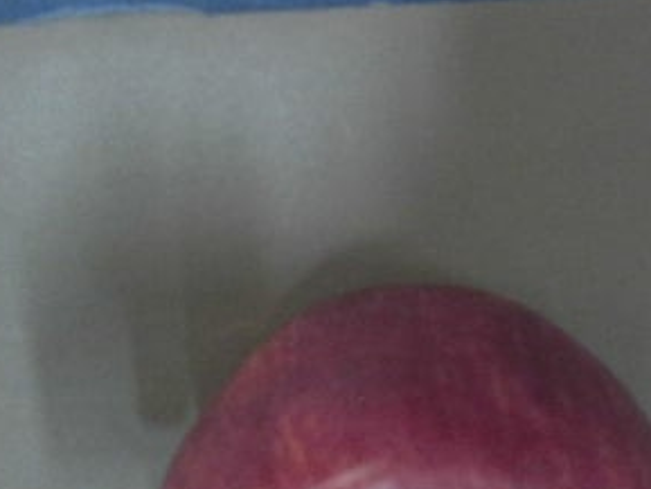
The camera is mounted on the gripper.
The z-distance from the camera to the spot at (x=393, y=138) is 15.7 cm.
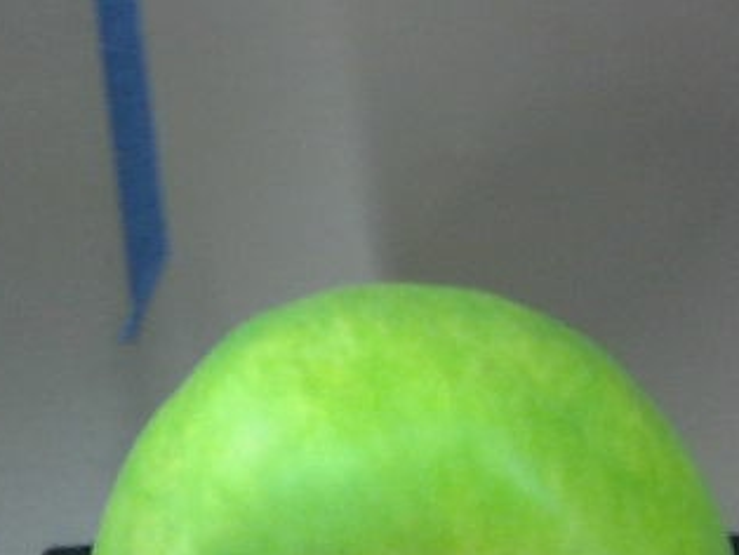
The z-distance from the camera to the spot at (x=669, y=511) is 13.1 cm.
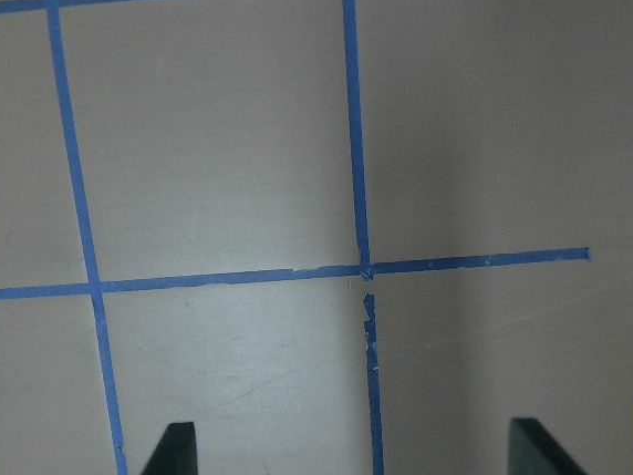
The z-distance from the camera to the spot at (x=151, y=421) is 46.9 cm.
